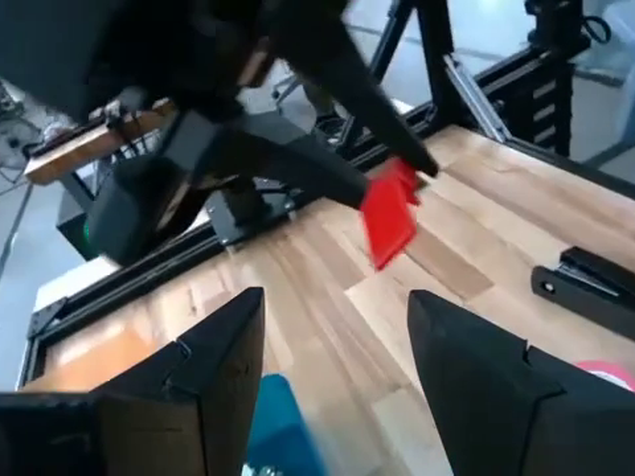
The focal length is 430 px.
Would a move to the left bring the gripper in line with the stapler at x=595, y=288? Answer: no
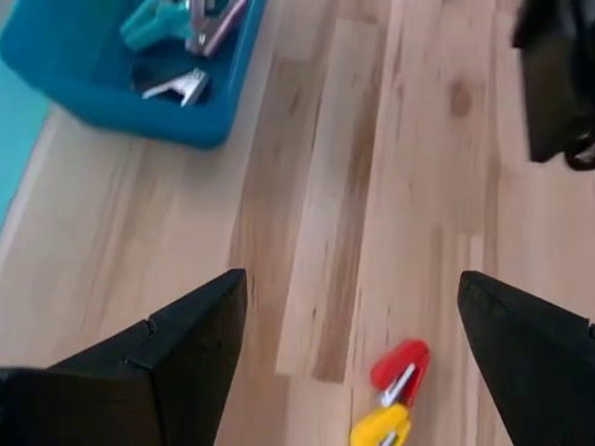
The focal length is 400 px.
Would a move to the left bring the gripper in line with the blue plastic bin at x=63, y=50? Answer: yes
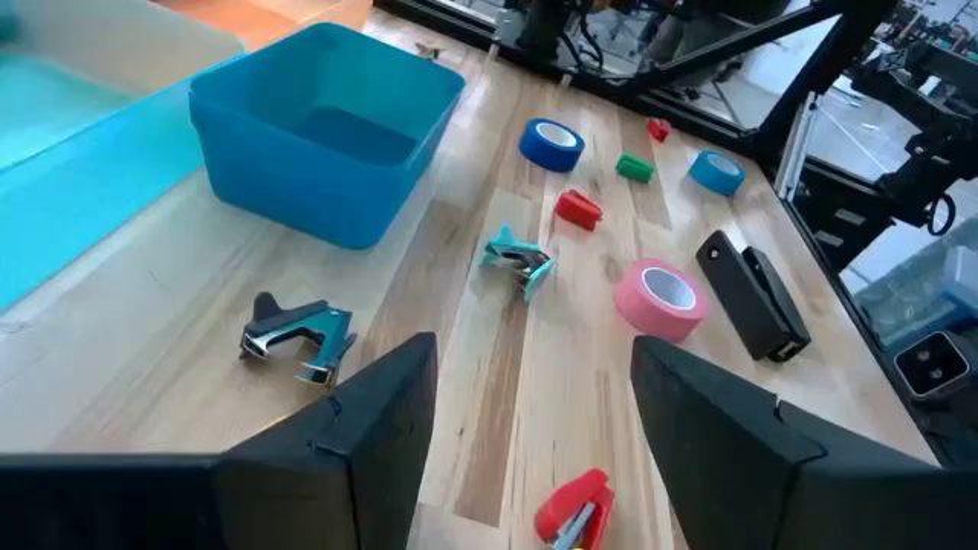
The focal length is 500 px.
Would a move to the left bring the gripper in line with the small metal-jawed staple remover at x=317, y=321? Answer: yes
